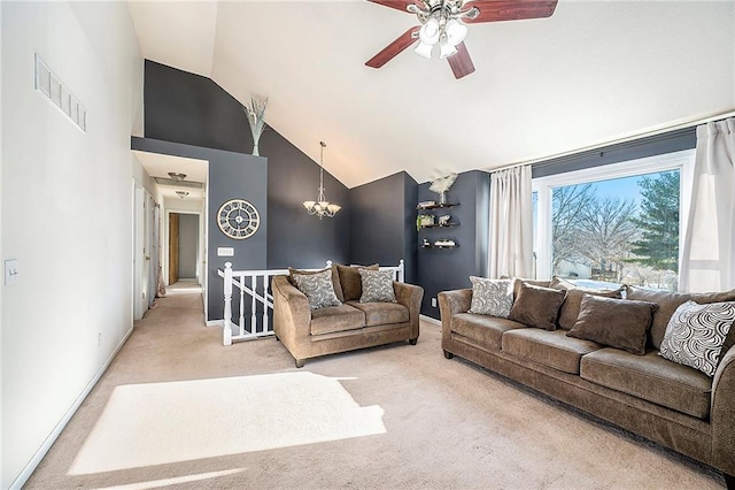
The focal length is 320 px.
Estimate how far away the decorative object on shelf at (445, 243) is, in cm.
493.0
